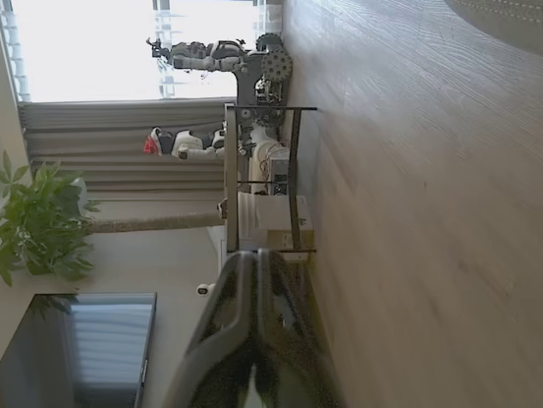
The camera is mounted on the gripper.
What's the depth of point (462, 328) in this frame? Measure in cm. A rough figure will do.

107 centimetres

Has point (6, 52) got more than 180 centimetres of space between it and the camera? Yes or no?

yes

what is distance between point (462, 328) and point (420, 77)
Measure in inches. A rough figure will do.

24 inches

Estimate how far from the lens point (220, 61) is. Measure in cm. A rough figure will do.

337 centimetres

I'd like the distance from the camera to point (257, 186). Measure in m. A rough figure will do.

3.03 metres

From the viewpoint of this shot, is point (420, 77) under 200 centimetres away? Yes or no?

yes

